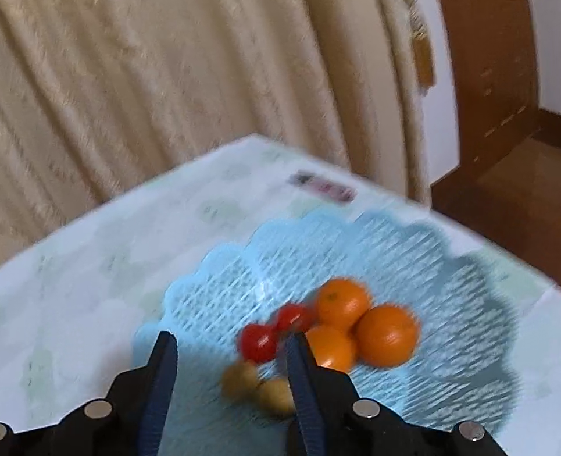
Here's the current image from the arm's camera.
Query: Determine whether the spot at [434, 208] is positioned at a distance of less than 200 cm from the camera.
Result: Yes
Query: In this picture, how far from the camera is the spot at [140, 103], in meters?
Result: Around 0.63 m.
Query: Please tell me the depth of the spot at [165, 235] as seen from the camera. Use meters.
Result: I'd estimate 0.40 m.
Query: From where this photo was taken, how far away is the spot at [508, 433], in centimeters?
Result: Looks like 14 cm.
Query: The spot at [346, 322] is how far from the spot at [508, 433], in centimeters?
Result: About 12 cm, straight-line.
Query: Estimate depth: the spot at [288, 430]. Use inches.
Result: The depth is 7 in.
